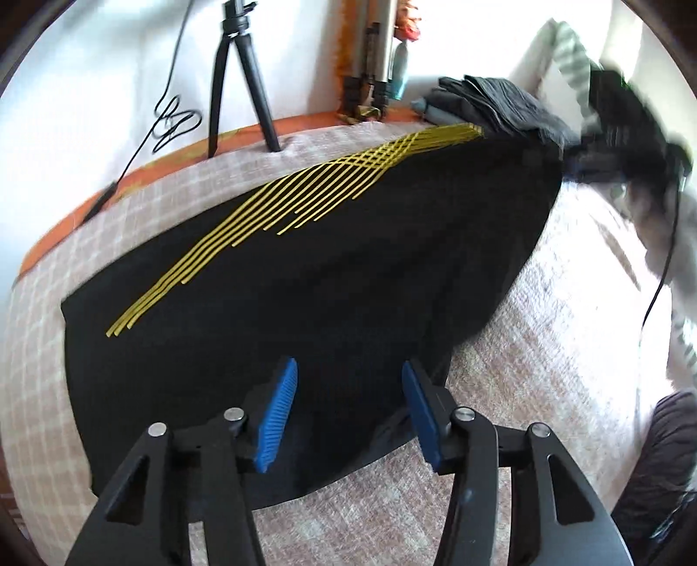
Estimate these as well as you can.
Comparing the spot at (x=299, y=430) with the black tripod at (x=254, y=81), the object at greater depth is the black tripod at (x=254, y=81).
Comparing the spot at (x=204, y=281) with the spot at (x=435, y=404), the object at greater depth is the spot at (x=204, y=281).
Comparing the spot at (x=373, y=473) with the spot at (x=158, y=240), the object at greater depth is the spot at (x=158, y=240).
Comparing the beige checked bed cover at (x=545, y=314) with the spot at (x=196, y=143), the object at greater depth is the spot at (x=196, y=143).
The spot at (x=373, y=473) and the beige checked bed cover at (x=545, y=314) are 18.2 cm apart.
